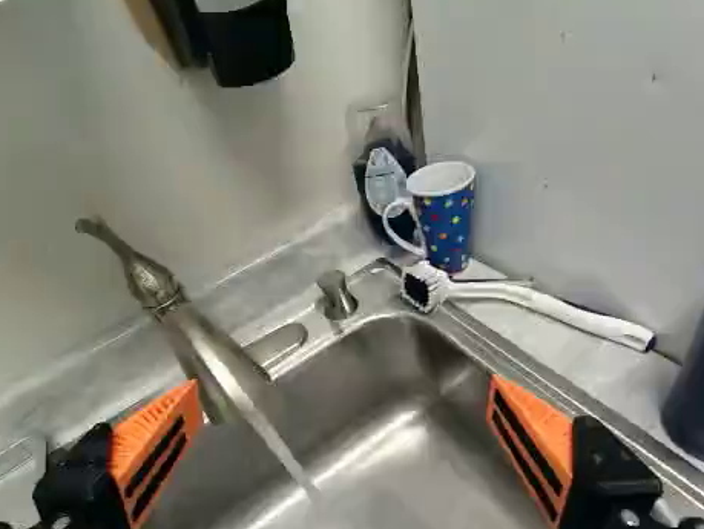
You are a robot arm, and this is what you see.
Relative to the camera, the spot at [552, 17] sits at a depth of 34.3cm.
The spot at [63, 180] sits 39.9cm from the camera.
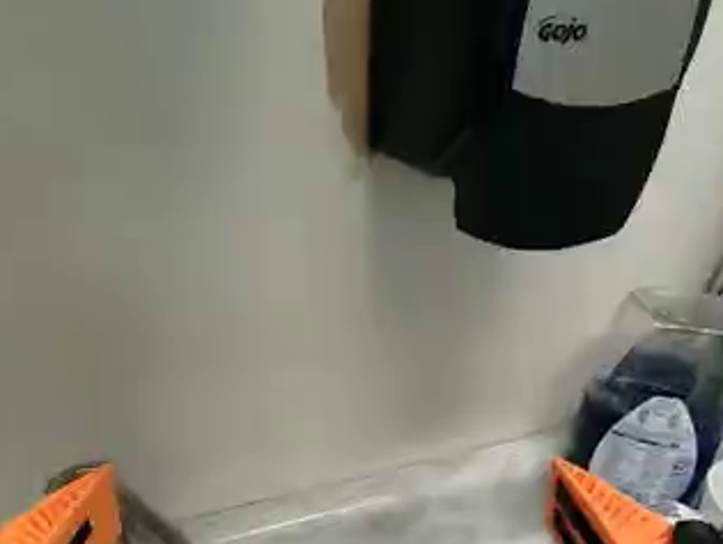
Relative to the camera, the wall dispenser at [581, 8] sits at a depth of 21.3cm.
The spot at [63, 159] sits 25.3cm from the camera.
